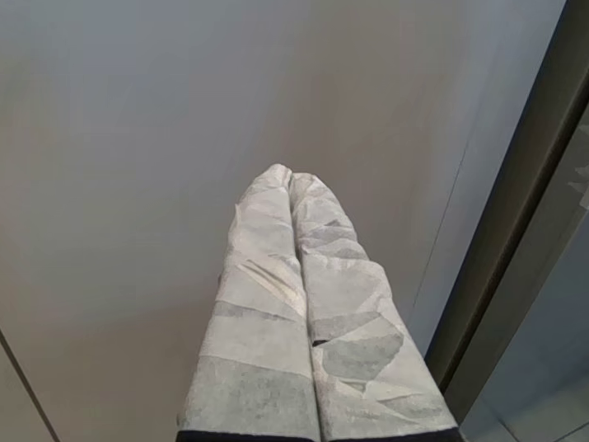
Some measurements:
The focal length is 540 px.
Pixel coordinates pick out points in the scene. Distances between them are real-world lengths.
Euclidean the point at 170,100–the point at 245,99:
6cm
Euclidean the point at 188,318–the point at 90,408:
15cm
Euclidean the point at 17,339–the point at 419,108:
40cm
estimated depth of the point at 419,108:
49cm
